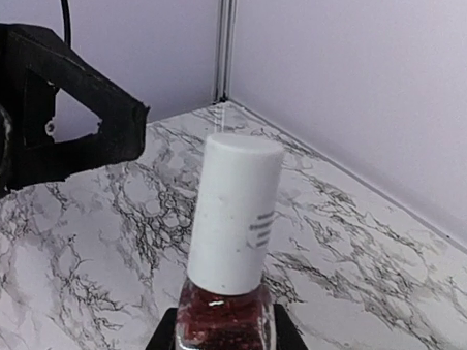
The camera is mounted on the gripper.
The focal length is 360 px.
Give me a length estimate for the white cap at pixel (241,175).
Approximately 32 millimetres.
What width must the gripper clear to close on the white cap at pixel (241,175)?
Approximately 15 millimetres.
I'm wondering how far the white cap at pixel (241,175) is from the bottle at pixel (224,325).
Approximately 31 millimetres.
